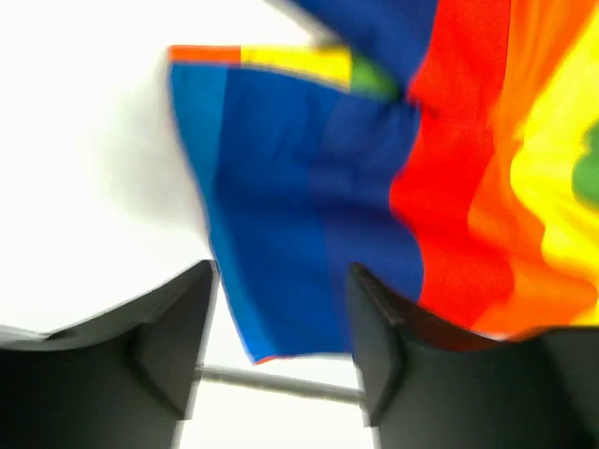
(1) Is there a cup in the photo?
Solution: No, there's no cup.
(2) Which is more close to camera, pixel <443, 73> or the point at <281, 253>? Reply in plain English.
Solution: Pixel <443, 73>, by the look of it.
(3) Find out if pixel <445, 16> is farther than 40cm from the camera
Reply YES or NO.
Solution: NO
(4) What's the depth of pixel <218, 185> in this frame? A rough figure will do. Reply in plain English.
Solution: 27cm, roughly.
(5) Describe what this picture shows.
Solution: A brightly coloured, rumpled cloth lies on a white surface, with two dark gripper fingers reaching in from the bottom of the view.
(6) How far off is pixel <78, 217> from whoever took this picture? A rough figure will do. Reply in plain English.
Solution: The camera is 28cm from pixel <78, 217>.
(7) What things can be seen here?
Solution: A multicoloured cloth, a white surface with a grey line across it, and two black gripper fingers.
